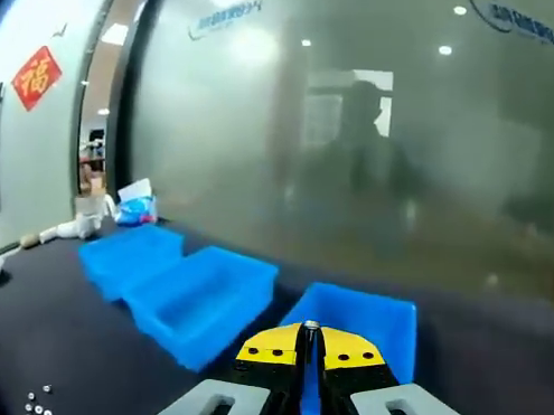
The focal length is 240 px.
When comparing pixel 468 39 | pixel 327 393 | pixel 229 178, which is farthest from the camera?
pixel 229 178

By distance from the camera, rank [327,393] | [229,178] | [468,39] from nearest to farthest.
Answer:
[327,393] → [468,39] → [229,178]

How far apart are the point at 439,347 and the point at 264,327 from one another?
0.695 feet

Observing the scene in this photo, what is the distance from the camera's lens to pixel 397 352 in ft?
0.539

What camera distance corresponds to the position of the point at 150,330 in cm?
20.7

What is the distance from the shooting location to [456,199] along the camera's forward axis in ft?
0.930

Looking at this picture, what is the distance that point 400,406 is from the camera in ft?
0.132

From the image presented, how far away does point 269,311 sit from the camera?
0.284m

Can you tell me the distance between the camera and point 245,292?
0.788 feet

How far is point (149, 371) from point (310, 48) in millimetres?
509

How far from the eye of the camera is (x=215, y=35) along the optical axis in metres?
0.444

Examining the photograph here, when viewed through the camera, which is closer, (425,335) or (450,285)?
(425,335)

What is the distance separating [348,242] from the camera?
1.273ft

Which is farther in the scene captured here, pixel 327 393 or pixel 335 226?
pixel 335 226

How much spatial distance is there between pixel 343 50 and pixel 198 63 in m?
0.352

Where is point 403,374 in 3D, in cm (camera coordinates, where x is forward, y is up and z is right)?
(13.0, -13.0, 9.2)

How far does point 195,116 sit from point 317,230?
1.252 ft

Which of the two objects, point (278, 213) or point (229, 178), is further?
point (229, 178)

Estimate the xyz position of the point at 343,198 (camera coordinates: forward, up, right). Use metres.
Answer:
(0.378, 0.015, 0.108)

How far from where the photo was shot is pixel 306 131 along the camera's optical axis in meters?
0.386

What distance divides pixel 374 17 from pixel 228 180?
0.424 m

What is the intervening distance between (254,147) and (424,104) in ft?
1.012

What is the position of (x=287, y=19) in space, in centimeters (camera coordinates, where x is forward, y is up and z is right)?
(35.7, 36.7, 0.3)
